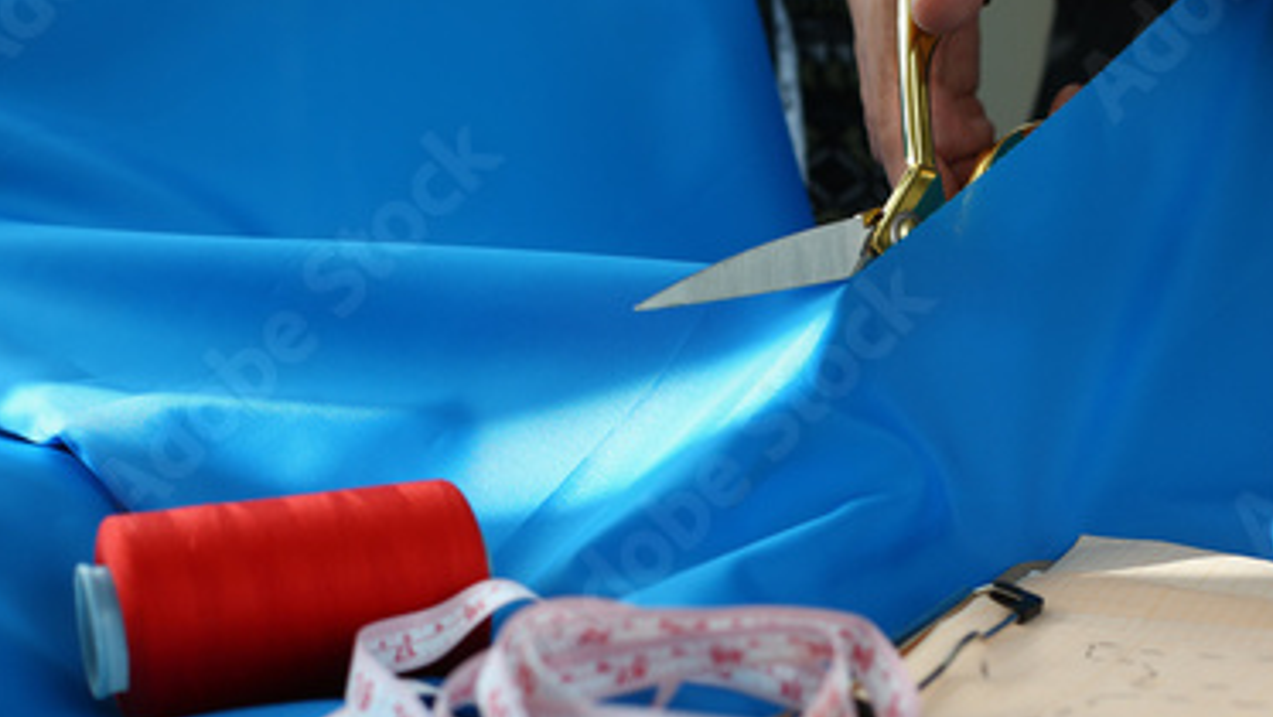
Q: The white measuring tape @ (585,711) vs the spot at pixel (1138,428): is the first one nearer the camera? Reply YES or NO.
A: YES.
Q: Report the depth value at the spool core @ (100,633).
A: 729 millimetres.
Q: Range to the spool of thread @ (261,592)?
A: 746 millimetres.
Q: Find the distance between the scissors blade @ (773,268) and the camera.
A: 856 millimetres.
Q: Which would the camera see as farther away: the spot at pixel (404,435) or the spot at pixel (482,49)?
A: The spot at pixel (482,49).
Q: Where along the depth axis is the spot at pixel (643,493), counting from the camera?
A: 835 millimetres.
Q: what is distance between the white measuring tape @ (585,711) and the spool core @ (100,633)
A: 150 millimetres.
